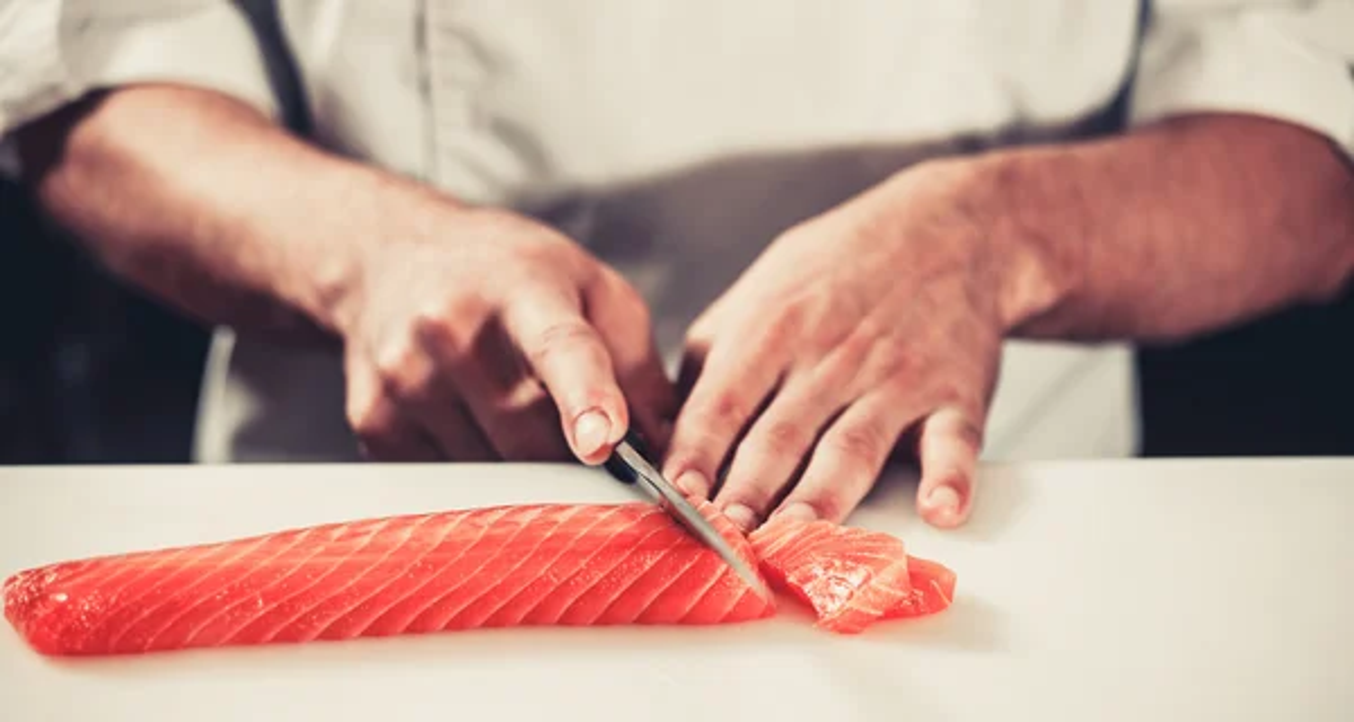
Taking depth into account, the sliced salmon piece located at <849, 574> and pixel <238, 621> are 0.217 m apart.
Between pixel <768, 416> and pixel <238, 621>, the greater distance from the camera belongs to pixel <768, 416>.
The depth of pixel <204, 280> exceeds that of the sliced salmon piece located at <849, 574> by 0.268 m.
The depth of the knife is 0.775 m.
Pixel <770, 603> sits 0.756 m from the camera.
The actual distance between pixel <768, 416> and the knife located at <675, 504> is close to 0.089 m.
